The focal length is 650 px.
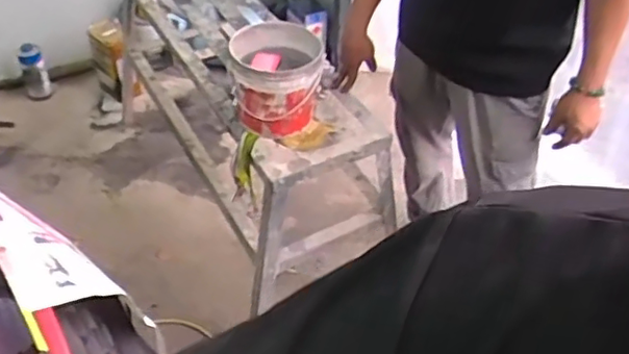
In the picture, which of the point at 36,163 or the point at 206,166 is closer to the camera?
the point at 206,166

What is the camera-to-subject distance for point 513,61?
3.725 feet

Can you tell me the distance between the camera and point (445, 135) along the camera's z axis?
5.099 feet

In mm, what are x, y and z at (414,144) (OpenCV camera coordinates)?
(239, -78, 1549)

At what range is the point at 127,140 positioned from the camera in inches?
88.70

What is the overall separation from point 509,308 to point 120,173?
6.852 ft

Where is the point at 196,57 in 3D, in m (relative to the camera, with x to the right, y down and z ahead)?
(-0.293, -0.296, 1.622)

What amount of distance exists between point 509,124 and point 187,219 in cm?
113.0

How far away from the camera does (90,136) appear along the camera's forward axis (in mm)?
2387

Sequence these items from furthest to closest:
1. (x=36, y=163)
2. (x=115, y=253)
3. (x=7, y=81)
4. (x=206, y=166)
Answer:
(x=7, y=81), (x=36, y=163), (x=115, y=253), (x=206, y=166)

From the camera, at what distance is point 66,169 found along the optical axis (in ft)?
7.283

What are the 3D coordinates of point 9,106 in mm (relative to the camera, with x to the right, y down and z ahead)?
(-1117, -258, 2402)

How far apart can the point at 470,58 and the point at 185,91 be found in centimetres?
144.2

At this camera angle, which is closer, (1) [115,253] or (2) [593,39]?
(2) [593,39]

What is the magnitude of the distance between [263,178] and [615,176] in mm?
1090

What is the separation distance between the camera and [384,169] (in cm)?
145.2

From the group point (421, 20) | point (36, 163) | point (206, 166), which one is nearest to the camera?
point (421, 20)

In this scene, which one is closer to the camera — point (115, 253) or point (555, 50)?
point (555, 50)

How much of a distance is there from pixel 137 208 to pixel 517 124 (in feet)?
4.104

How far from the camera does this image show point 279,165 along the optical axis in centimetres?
132.4

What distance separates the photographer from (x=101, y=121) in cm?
240.4

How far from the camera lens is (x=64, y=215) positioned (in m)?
2.117

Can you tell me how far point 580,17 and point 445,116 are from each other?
1.561 feet
